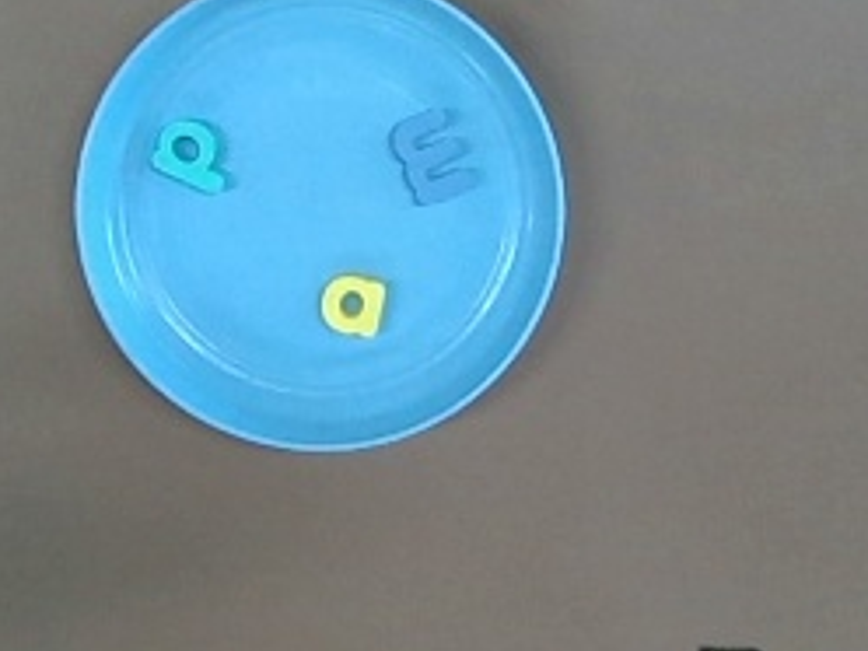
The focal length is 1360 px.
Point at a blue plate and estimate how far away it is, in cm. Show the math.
Position in the image: (271, 327)
Edge pixels: (147, 37), (494, 384)
Apparent span = sqrt((494 - 147)**2 + (384 - 37)**2) = 491 px
True span ~ 19.9 cm
Depth = focal length * true span / apparent span = 1360 * 19.9 / 491 = 55.1 cm
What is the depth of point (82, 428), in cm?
58.4
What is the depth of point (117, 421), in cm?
58.3
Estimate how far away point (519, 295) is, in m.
0.561
